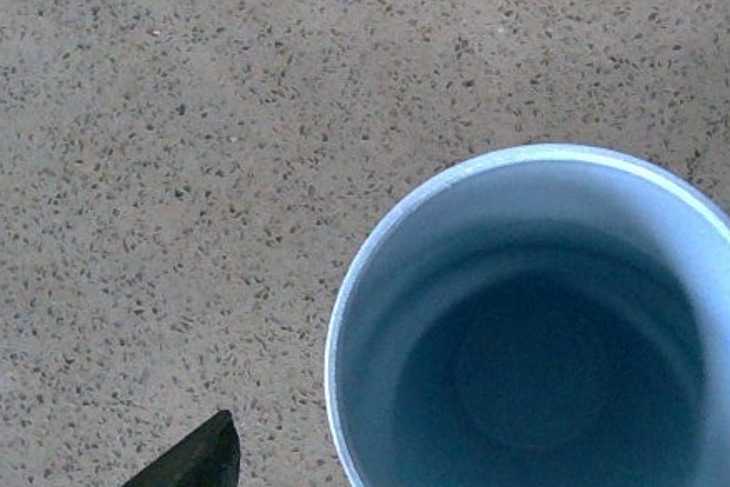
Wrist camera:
The Euclidean distance from the gripper fingertips to the blue cup is 0.114 m.
